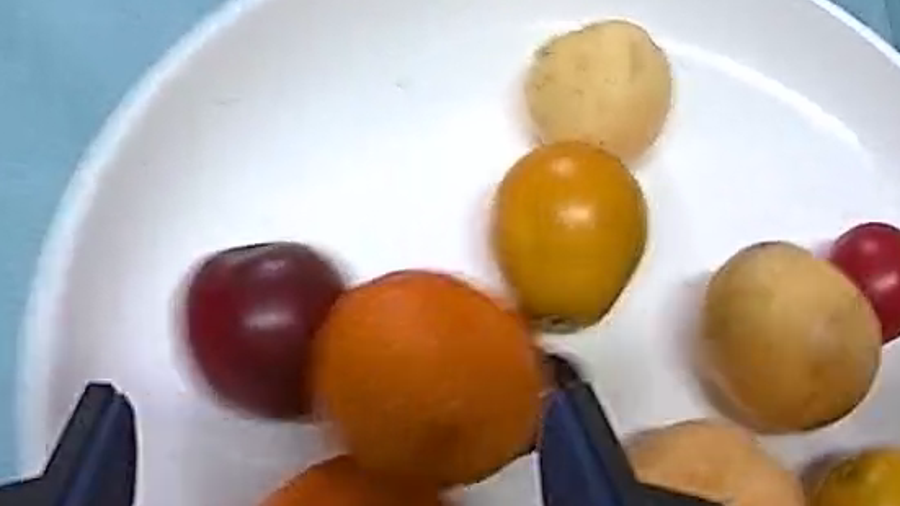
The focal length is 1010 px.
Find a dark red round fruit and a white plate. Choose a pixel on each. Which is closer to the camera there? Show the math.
Dark red round fruit: pixel (255, 309), depth ≈ 20.3 cm
White plate: pixel (347, 110), depth ≈ 26.4 cm
Depths: 20.3 < 26.4
Closer to the camera: dark red round fruit
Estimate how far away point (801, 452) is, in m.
0.22
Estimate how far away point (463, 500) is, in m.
0.22
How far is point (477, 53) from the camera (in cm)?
27.3
